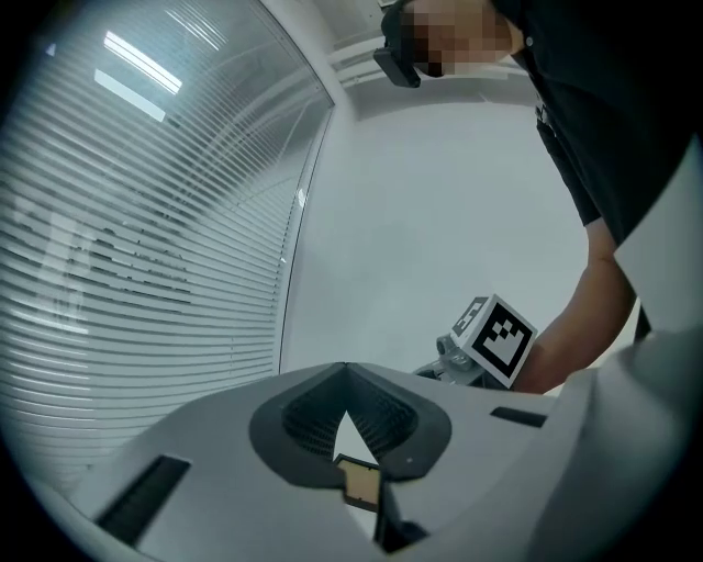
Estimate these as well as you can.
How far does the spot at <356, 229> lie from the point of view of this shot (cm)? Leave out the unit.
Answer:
65.4
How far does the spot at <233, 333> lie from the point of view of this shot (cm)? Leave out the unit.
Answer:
37.5
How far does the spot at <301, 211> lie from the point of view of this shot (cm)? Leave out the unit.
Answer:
62.6
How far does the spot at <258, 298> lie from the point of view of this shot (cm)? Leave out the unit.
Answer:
46.1
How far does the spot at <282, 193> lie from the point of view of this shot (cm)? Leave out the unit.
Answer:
54.5
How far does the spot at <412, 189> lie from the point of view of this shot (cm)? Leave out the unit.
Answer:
63.5
